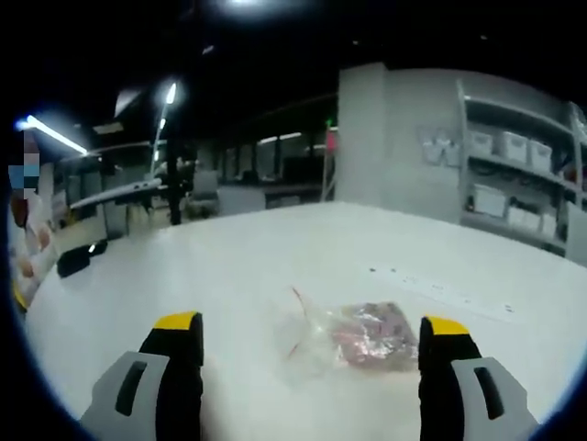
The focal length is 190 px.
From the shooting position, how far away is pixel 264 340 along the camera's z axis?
151 millimetres

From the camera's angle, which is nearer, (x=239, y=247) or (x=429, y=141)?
(x=239, y=247)

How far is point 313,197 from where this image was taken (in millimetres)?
2756

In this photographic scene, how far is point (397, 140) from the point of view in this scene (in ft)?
7.974

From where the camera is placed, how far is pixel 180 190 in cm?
55.2

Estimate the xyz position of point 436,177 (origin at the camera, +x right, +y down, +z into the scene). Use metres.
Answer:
(1.816, -0.686, 2.206)

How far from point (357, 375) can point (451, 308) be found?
0.158 metres

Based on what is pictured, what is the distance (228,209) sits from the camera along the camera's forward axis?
2533mm

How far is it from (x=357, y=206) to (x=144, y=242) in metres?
0.859

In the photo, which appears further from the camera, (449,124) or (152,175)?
(449,124)

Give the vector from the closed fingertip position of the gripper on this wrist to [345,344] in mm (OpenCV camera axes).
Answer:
(20, 37, 3)

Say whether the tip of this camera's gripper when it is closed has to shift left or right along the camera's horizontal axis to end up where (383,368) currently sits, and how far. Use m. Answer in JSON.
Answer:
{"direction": "right", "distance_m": 0.051}

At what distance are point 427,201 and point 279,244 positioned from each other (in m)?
2.675

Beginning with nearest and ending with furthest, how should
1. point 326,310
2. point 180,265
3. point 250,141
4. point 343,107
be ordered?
point 326,310 < point 180,265 < point 343,107 < point 250,141

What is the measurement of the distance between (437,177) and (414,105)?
1138 millimetres

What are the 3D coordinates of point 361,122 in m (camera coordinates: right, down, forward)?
(0.832, -1.541, 2.498)

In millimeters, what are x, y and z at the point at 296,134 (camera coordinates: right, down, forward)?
(-164, -1729, 3355)

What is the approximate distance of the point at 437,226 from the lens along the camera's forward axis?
593 millimetres

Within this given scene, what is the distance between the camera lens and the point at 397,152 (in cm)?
247.6

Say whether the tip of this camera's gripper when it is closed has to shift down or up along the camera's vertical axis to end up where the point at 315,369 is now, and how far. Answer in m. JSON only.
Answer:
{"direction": "down", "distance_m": 0.056}

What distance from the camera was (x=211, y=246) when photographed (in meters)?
0.354

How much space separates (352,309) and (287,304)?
0.077 metres

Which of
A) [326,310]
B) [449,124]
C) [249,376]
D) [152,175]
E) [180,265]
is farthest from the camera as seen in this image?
[449,124]

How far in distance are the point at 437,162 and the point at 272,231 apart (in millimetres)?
2746

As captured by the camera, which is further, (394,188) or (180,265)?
(394,188)

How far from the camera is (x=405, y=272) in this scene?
27.9 centimetres

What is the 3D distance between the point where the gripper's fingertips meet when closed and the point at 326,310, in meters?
0.078
